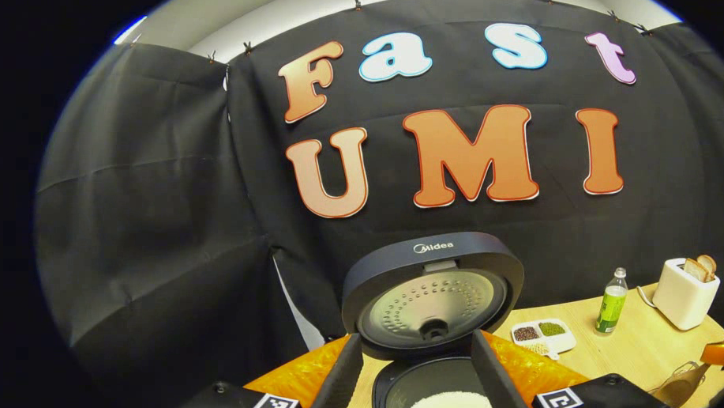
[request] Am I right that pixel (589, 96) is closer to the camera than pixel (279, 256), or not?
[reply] yep
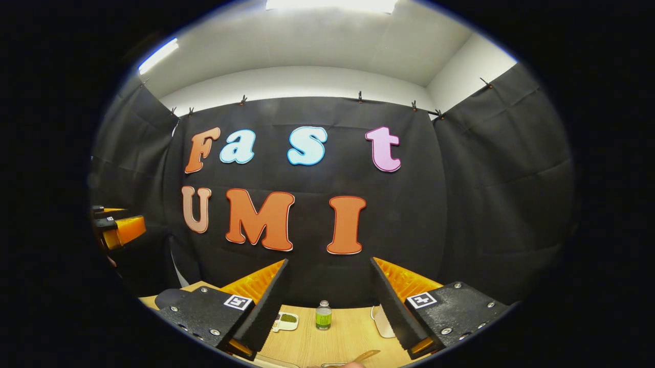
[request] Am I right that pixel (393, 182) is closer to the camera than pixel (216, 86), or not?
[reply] yep
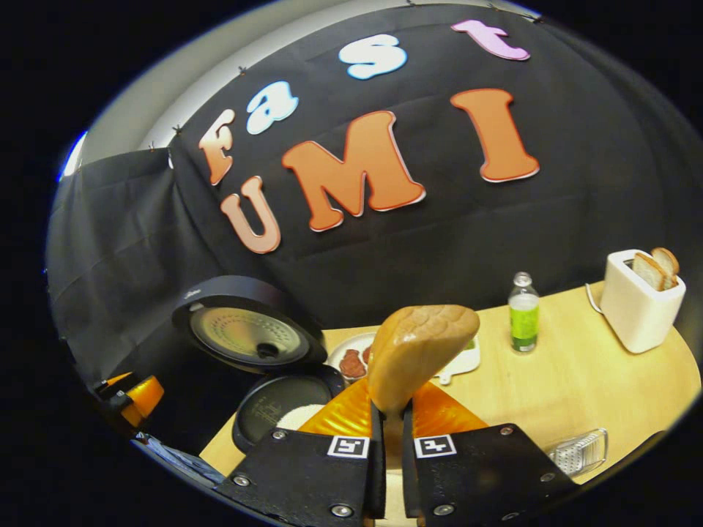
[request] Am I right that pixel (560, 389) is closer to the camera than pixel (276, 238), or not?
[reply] yep
